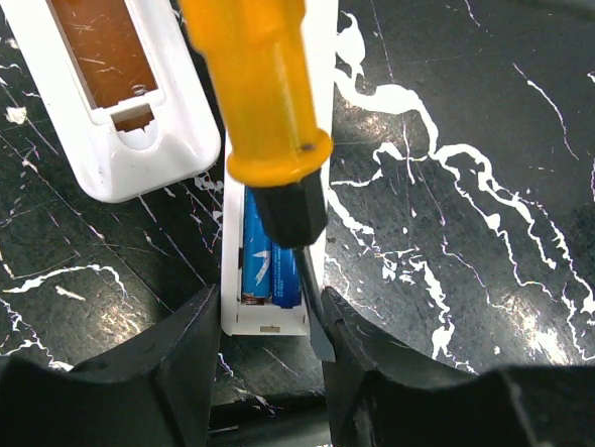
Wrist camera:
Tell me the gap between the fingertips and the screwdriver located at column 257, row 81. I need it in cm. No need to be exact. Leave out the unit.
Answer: 10
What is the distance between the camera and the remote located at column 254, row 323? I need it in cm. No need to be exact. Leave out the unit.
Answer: 14
